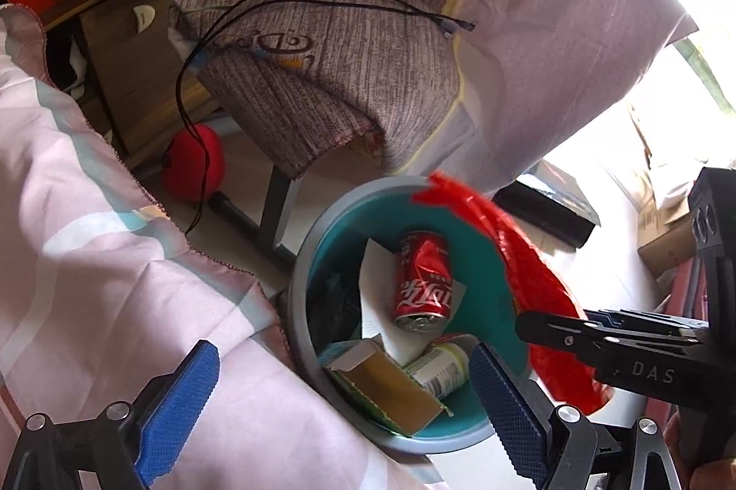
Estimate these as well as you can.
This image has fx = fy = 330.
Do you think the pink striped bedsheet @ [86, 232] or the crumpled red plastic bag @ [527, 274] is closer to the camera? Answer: The pink striped bedsheet
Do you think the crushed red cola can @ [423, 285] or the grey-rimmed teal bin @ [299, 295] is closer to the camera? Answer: The grey-rimmed teal bin
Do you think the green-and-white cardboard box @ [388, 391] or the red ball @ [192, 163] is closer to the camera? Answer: The green-and-white cardboard box
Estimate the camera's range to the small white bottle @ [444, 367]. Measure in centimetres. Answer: 29.8 cm
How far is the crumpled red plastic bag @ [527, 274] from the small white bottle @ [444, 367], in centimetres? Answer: 15.9 cm
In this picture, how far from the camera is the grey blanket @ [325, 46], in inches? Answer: 10.4 in
